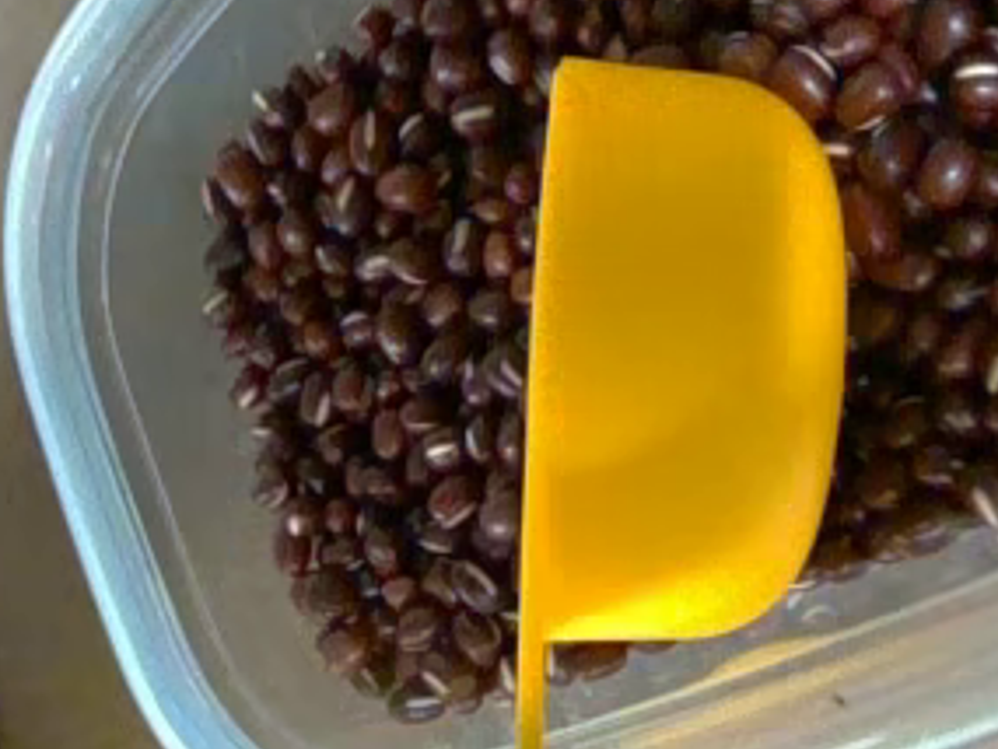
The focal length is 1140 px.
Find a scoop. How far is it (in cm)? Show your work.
Position in the image: (684, 393)
Opposite edges: (526, 430), (830, 446)
Span in the image = √((830 − 526)² + (446 − 430)²) = 304 px
Actual span ≈ 2.8 cm
Distance = focal length × actual span ÷ span in the image = 1140 × 2.8 ÷ 304 = 10.5 cm
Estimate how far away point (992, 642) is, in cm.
9.3
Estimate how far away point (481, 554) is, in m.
0.14
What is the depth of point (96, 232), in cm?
15.9
